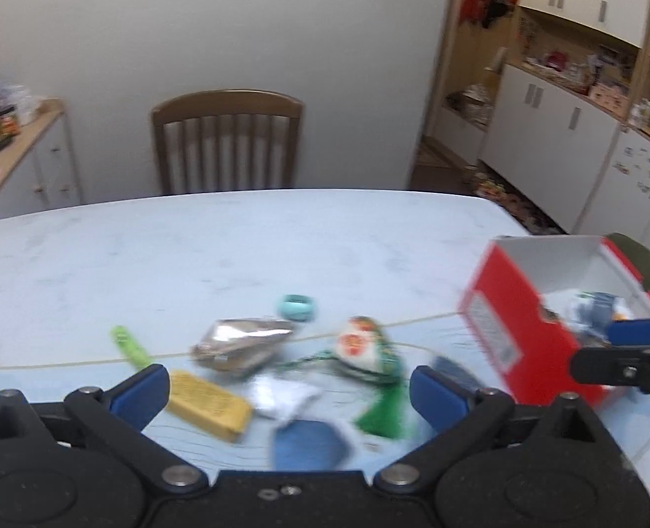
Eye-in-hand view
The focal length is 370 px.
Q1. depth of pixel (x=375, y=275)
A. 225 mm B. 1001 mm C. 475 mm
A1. C. 475 mm

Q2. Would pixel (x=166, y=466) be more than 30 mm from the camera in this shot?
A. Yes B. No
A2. A. Yes

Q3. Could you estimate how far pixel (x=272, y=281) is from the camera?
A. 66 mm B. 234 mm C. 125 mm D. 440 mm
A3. D. 440 mm

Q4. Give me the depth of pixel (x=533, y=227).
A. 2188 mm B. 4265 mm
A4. A. 2188 mm

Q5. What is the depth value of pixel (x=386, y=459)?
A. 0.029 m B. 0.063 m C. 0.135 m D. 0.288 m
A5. D. 0.288 m

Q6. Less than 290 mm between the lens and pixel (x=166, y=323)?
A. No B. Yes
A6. A. No

